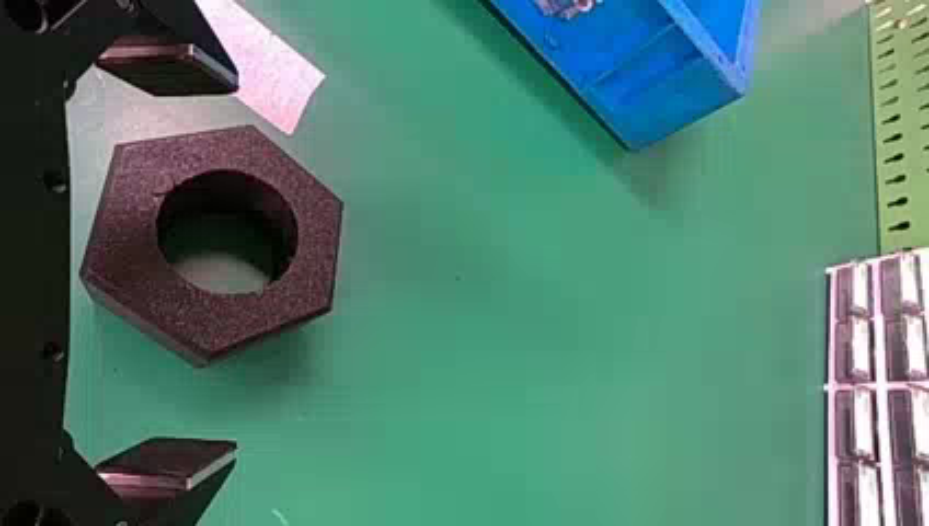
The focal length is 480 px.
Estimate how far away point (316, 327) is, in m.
0.242
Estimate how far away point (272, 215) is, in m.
0.214
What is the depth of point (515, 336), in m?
0.311
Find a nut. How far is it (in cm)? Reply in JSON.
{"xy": [121, 207], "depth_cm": 16.3}
